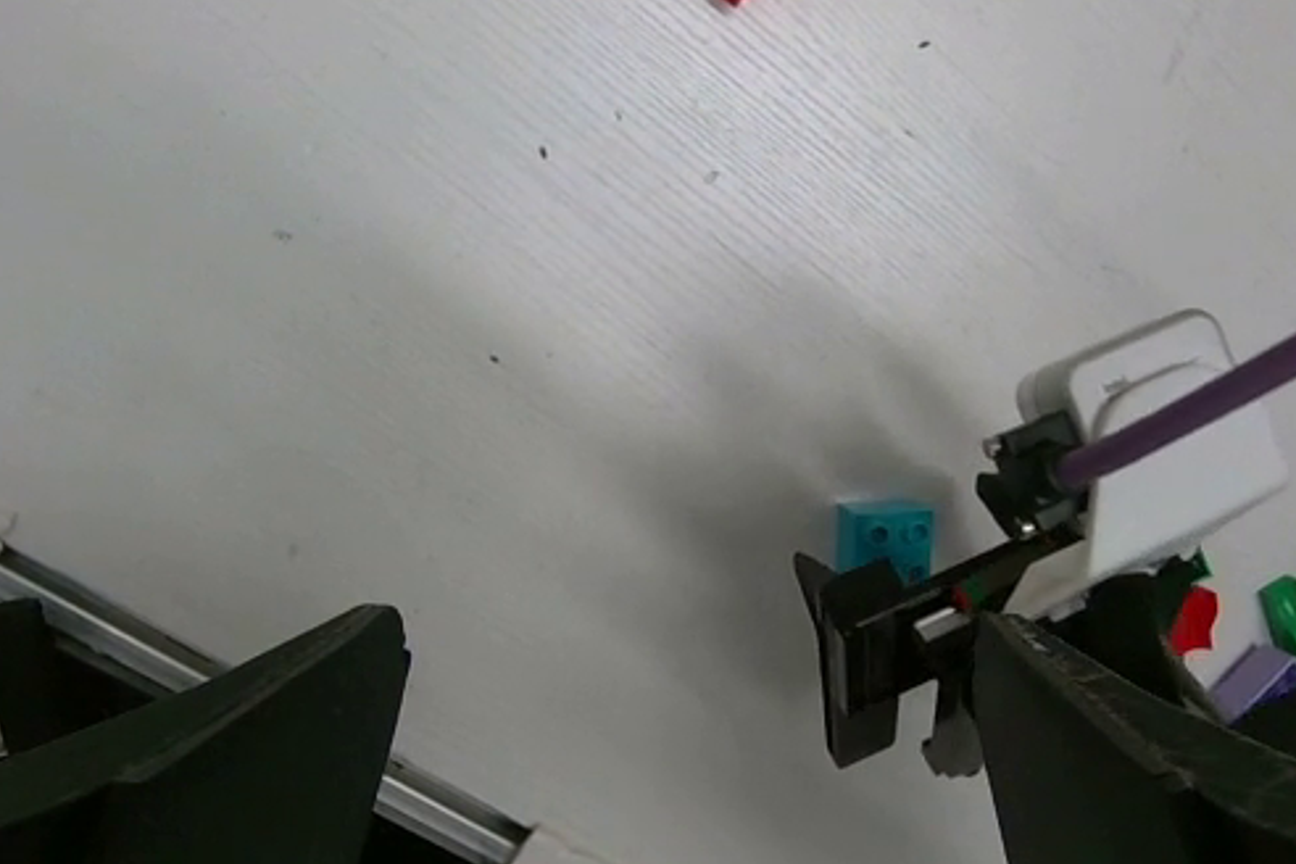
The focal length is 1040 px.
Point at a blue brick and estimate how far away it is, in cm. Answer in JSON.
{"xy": [878, 528], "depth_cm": 38.6}
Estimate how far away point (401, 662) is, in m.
0.152
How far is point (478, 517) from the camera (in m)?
0.368
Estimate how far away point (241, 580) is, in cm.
35.4
